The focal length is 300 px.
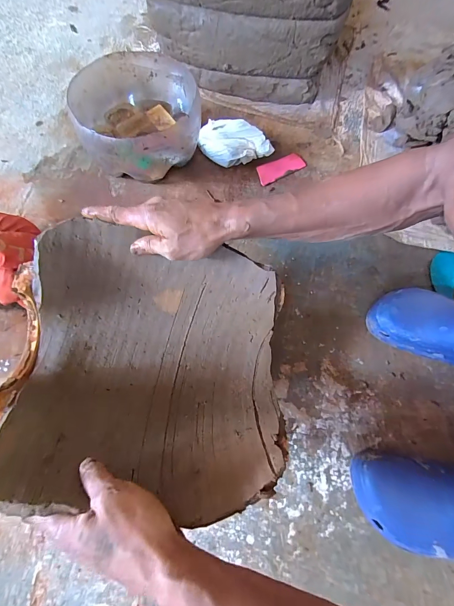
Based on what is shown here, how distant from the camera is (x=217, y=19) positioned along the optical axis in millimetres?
559

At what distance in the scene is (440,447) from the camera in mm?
484

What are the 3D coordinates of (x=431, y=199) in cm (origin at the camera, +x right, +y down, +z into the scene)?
(22.3, -11.5, 34.3)

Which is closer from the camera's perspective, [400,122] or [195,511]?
[195,511]

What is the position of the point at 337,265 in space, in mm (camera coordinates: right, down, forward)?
(204, -72, 581)

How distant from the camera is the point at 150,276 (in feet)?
1.33

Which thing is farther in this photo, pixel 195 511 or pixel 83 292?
pixel 83 292

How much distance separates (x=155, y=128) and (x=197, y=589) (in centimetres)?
73.5

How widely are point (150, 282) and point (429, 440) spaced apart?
47.9cm

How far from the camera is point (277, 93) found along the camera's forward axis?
688mm

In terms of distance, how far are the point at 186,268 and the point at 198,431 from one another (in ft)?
0.66

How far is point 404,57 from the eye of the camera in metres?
0.78

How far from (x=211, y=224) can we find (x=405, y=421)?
429mm

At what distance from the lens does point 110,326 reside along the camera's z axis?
42.1 cm

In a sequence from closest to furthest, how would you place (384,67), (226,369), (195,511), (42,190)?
(195,511), (226,369), (42,190), (384,67)

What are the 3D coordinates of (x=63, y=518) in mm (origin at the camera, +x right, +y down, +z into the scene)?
(-137, 179, 253)

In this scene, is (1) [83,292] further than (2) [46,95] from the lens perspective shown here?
No

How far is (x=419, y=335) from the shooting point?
0.49 m

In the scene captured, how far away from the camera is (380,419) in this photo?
0.49 metres

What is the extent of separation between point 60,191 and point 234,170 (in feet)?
1.19

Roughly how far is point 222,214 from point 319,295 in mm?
295

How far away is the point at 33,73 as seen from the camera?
0.70 metres

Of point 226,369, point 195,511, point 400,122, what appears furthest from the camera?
point 400,122
